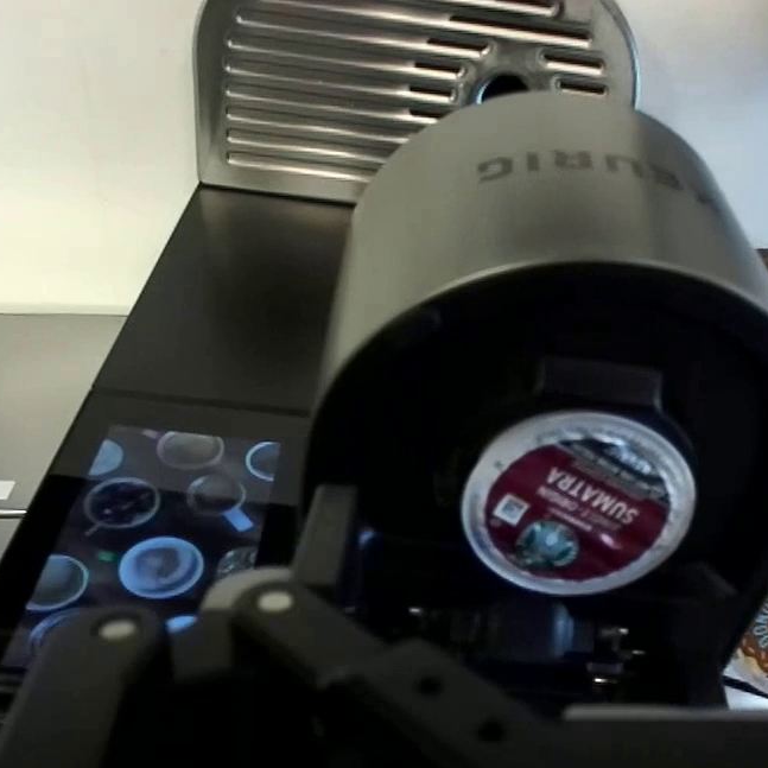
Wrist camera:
### the round coffee pod how wide
(Unit: cm) Answer in a sentence.
My estimate is 5.1 cm.

### Where along the depth axis is the round coffee pod, counting from the camera (cm)? Answer in a sentence.
The camera is 18.8 cm from the round coffee pod.

